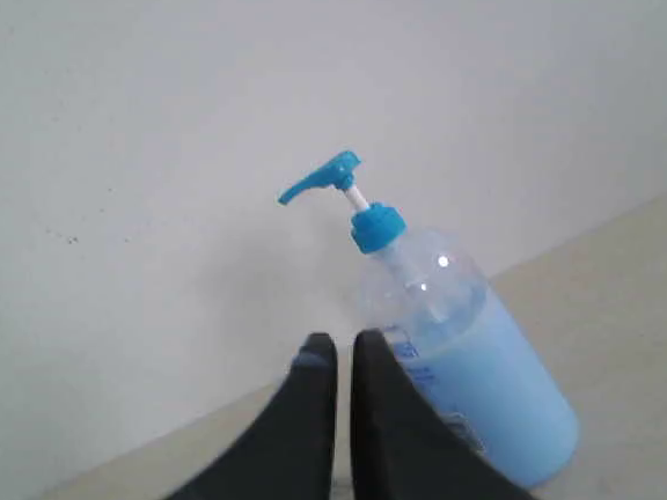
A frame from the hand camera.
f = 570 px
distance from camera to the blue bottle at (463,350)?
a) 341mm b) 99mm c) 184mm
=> a
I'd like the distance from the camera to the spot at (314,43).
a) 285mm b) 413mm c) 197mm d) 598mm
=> d
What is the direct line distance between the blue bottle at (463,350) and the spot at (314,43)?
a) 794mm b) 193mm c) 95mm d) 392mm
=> d
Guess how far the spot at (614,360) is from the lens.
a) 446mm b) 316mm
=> a
